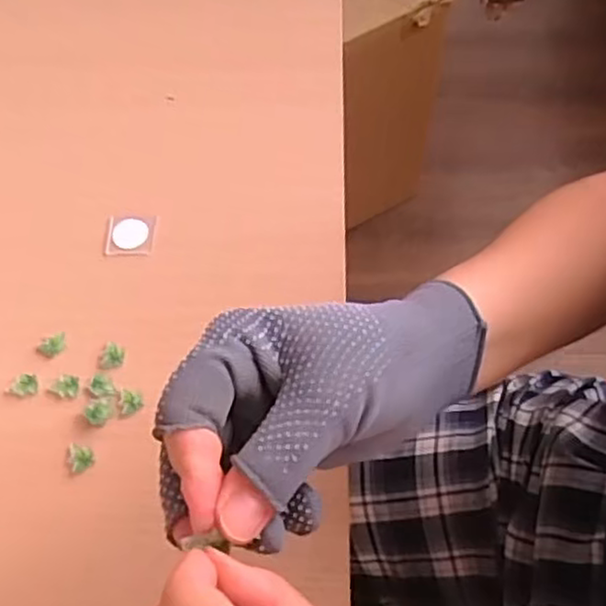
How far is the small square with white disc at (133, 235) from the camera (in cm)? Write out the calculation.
Edge pixels: (106, 235), (154, 235)
True size ≈ 3.1 cm
Apparent size = 154 - 106 = 48 px
Focal length ≈ 690 px
Distance = focal length * true size / apparent size = 690 * 3.1 / 48 = 44.6 cm
